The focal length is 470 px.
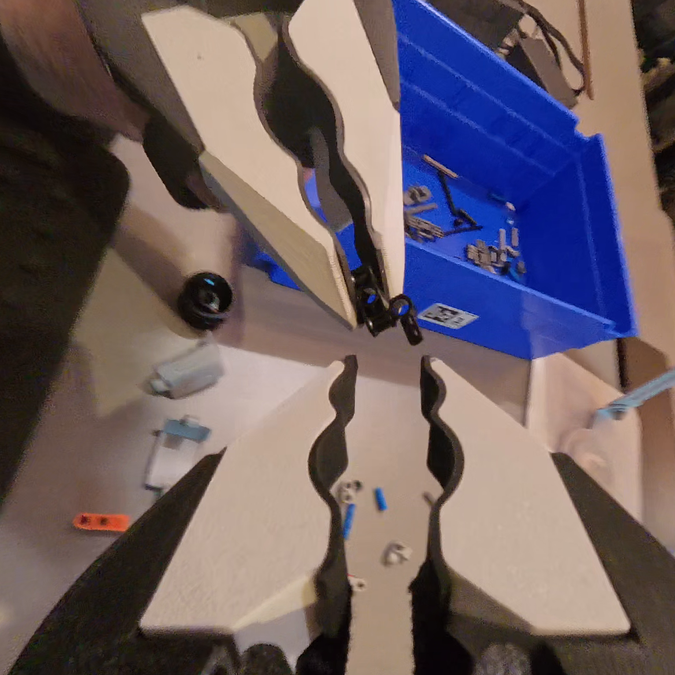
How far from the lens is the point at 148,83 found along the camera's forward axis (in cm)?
14.6

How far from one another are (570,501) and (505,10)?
674 millimetres

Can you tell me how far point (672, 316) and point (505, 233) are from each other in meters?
0.330

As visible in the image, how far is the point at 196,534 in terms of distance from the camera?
7.5cm

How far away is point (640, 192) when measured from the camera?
722mm

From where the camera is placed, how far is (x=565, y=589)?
2.36 inches

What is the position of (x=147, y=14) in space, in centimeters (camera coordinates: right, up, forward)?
(-5.1, 8.7, 15.1)

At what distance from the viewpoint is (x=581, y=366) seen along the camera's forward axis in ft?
1.574

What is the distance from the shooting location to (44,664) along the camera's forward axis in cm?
5.7

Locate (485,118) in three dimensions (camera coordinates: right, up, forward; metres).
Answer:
(0.136, 0.191, 0.439)

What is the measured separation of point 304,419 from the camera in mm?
103

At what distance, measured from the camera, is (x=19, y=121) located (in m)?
0.290

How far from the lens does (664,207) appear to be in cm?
262.8

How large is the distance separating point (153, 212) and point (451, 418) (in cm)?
28.3

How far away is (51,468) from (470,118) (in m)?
0.419

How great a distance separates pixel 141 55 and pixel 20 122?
0.185 metres

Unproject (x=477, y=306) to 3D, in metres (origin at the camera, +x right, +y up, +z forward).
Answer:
(0.105, 0.021, 0.343)
